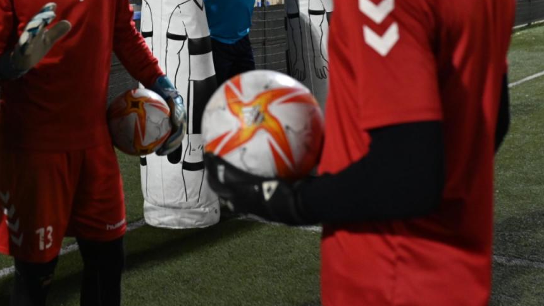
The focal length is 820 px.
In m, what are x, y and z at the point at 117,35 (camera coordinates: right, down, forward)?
(-0.57, -0.43, 3.00)

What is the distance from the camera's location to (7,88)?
271cm

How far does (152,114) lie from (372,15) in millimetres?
1700

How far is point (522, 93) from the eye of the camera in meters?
9.95

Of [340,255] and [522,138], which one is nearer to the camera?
[340,255]

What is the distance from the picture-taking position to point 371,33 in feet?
4.30

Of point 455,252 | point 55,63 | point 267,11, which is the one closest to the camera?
point 455,252

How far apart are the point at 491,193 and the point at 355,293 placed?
0.32m

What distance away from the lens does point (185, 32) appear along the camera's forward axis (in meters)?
4.99

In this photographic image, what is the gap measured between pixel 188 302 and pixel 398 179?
9.50 feet

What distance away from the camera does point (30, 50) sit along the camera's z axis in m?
2.31

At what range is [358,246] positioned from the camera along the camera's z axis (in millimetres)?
1479

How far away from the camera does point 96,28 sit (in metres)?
2.72

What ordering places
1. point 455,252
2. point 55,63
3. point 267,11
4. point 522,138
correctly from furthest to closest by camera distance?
point 267,11
point 522,138
point 55,63
point 455,252

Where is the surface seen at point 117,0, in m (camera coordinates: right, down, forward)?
(-0.55, -0.54, 2.92)

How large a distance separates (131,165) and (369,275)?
5.95m

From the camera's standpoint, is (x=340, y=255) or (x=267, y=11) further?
(x=267, y=11)

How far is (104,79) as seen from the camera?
281 centimetres

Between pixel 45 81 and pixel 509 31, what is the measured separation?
5.41ft

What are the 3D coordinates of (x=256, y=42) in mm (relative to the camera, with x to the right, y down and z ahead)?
(-204, -1460, 10788)

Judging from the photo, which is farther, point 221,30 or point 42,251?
point 221,30

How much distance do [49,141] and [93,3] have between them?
48 cm

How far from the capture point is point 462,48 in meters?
1.36
